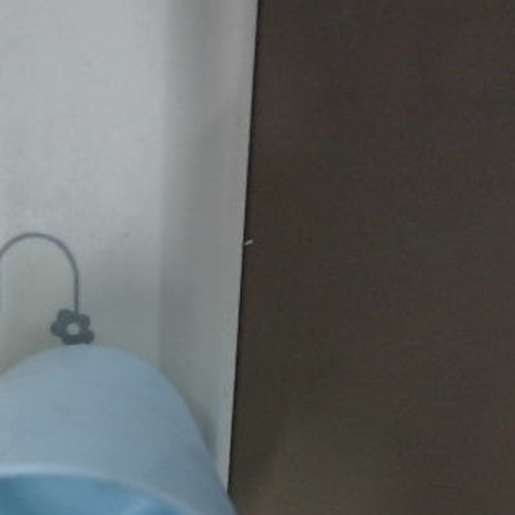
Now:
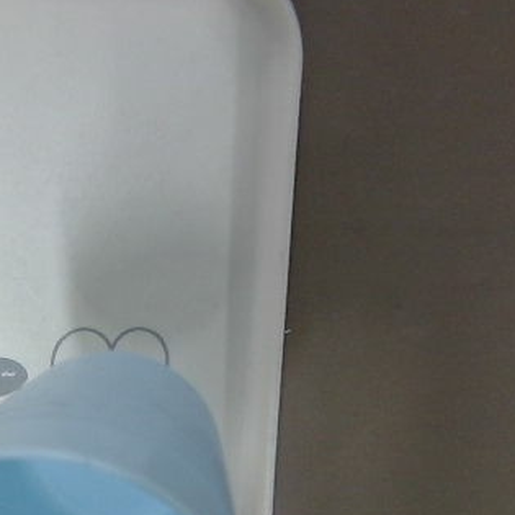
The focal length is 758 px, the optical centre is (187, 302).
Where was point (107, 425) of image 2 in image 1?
moved
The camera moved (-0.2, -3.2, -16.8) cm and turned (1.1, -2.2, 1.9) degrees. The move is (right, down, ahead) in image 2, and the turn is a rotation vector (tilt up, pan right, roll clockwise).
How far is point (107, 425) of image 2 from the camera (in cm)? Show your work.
Match in image 1: it moved, so can't triangulate
Depth ~ 15.1 cm
